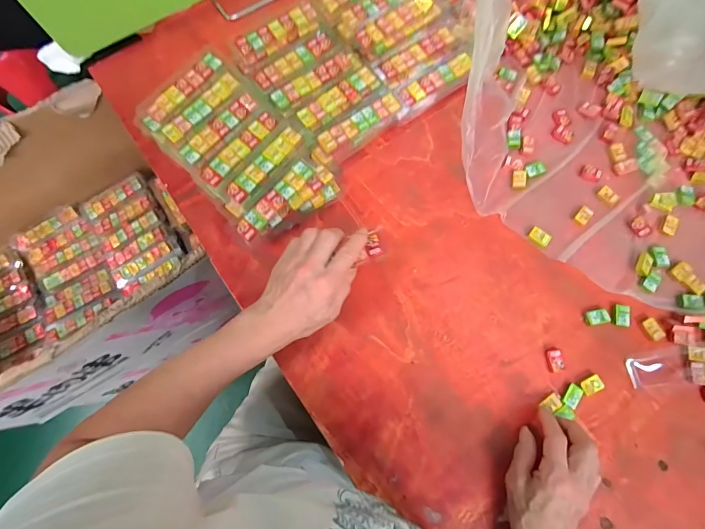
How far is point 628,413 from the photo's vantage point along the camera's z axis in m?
0.432

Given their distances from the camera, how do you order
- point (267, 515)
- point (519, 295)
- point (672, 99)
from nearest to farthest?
point (267, 515), point (519, 295), point (672, 99)

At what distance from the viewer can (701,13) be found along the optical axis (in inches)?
14.95

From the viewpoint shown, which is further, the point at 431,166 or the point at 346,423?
the point at 431,166

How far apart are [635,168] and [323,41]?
45.7cm

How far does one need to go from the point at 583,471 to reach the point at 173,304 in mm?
588

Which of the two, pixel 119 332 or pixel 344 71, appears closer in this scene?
pixel 344 71

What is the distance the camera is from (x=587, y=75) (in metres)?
0.541

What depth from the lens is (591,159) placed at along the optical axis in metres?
0.508

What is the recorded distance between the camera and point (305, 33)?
1.691 feet

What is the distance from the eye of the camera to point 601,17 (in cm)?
53.5

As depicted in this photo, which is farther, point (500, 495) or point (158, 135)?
point (158, 135)

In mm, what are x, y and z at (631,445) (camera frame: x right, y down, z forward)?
(320, 208, 423)

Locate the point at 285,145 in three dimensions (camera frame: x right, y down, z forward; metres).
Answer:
(-0.086, -0.153, 0.474)

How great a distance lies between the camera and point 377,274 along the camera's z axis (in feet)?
1.539

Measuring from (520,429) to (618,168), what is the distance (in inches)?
14.59

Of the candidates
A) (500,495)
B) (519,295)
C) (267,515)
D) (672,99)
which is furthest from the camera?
(672,99)

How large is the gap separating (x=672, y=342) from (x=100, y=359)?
82.8cm

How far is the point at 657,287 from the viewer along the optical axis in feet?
1.501

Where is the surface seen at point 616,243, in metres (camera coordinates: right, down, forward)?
(0.345, -0.027, 0.481)

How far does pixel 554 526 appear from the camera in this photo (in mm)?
358

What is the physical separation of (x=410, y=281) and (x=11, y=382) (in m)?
0.544

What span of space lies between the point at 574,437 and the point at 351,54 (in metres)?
0.544
